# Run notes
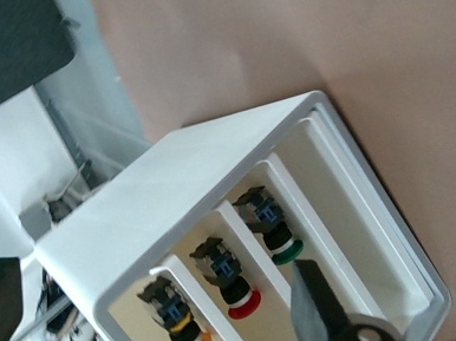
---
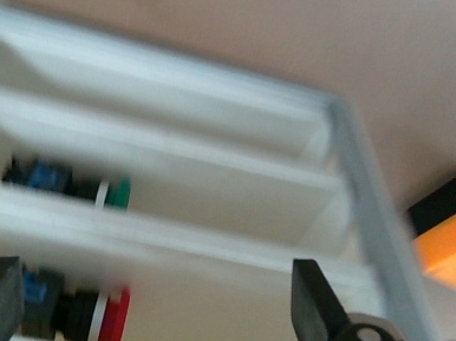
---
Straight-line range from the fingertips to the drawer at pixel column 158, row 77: 0.184 metres.
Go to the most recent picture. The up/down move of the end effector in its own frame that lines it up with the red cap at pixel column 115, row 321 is 0.058 metres down.
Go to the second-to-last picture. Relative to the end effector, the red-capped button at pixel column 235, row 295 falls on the right.
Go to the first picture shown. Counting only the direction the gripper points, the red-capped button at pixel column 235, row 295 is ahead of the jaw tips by 0.277 metres.
